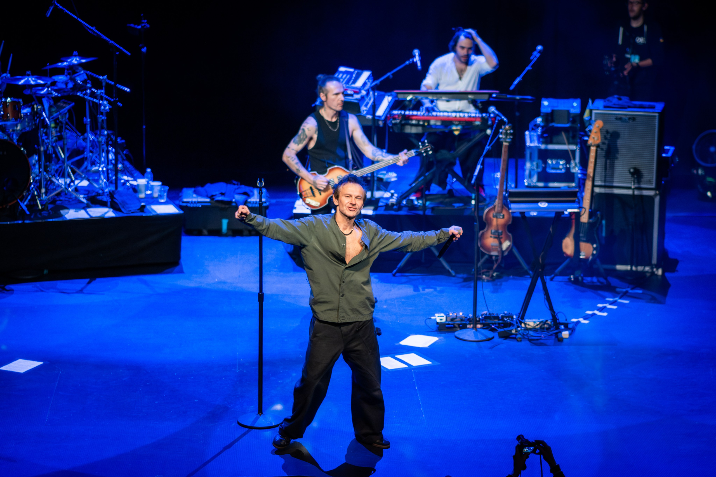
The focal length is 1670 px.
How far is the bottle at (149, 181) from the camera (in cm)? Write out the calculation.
Endpoints: (148, 167), (149, 194)
True size ≈ 22.5 cm
Size in the image = √((149 - 148)² + (194 - 167)²) = 27 px
Depth = focal length × true size / size in the image = 1670 × 22.5 / 27 = 1391.7 cm
